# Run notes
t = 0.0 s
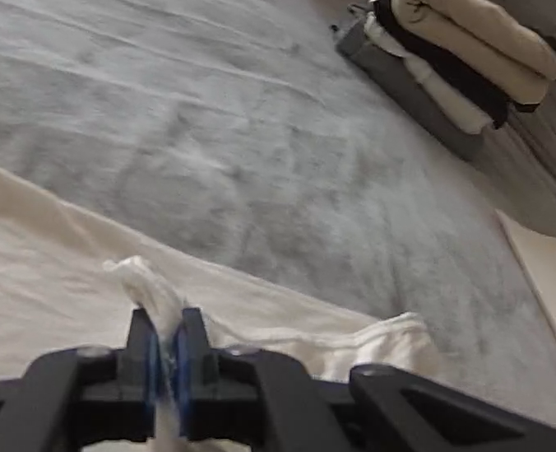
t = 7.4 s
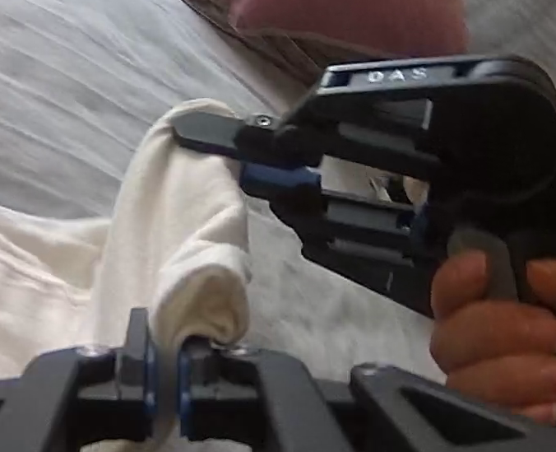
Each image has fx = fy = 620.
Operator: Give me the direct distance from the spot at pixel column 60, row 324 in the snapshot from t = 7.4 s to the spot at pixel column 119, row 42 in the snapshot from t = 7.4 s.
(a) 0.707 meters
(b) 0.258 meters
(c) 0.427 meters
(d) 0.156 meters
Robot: (c) 0.427 meters
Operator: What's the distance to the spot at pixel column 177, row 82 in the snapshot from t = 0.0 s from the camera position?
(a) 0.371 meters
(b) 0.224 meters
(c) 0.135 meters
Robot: (a) 0.371 meters
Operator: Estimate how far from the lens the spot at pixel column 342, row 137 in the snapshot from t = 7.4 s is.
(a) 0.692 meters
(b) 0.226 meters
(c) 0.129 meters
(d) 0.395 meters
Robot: (b) 0.226 meters
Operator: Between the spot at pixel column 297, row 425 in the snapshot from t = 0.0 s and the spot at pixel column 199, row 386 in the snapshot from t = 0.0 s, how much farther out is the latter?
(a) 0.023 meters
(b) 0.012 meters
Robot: (a) 0.023 meters
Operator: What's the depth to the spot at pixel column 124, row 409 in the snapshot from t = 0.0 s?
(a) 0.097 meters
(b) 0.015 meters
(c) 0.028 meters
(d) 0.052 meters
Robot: (a) 0.097 meters
